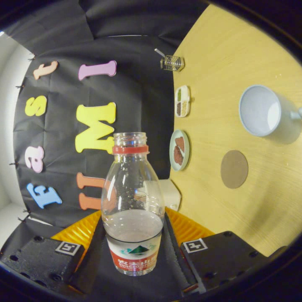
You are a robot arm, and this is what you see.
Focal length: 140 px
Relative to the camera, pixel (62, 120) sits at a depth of 0.798 m.
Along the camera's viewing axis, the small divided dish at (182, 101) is 0.576 m out.
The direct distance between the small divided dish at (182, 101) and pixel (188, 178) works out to 0.382 m.
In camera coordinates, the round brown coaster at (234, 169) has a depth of 0.266 m.
